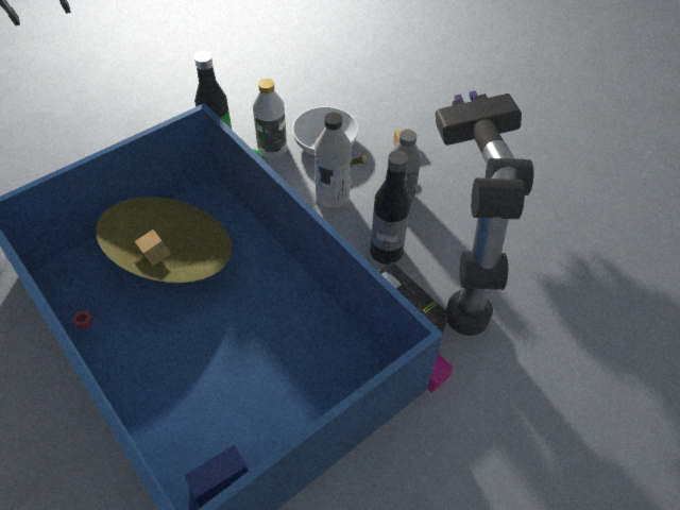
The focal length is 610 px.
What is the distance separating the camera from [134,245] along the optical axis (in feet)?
3.31

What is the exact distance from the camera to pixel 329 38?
1.50 meters

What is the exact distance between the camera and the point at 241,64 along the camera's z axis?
1.43 m

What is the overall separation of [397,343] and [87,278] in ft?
1.80

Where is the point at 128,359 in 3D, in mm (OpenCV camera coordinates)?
(-333, 165, 960)

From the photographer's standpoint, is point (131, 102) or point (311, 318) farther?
point (131, 102)

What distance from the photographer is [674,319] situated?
1027 mm

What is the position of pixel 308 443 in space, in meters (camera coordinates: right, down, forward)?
(-0.038, 0.226, 0.733)

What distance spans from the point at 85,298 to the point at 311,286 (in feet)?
1.25

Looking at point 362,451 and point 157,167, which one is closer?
point 362,451

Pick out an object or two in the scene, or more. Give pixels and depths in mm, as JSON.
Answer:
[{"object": "plate", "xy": [179, 231], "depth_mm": 1075}, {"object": "cube", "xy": [153, 248], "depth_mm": 961}, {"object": "bottle", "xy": [269, 120], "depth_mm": 1168}]

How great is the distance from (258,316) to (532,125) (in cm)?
73.6

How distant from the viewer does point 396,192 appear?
3.139 feet

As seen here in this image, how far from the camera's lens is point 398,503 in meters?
0.84

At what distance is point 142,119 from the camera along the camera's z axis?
1310 mm

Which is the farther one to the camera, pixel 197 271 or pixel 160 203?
pixel 160 203

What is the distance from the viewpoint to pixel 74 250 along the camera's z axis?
1.09 metres

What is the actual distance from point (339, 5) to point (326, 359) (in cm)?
102.9
